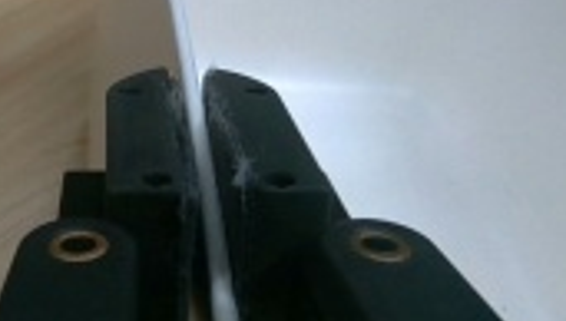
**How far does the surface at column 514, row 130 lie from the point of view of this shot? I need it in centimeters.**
31.4cm from the camera.

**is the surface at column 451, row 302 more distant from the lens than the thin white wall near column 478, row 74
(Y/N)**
N

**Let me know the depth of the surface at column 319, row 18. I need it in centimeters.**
Roughly 31.1cm.

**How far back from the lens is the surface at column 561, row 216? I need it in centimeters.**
I'd estimate 29.5cm.

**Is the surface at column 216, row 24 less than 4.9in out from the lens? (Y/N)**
N

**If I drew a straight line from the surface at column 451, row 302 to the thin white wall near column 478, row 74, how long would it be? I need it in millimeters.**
roughly 267mm

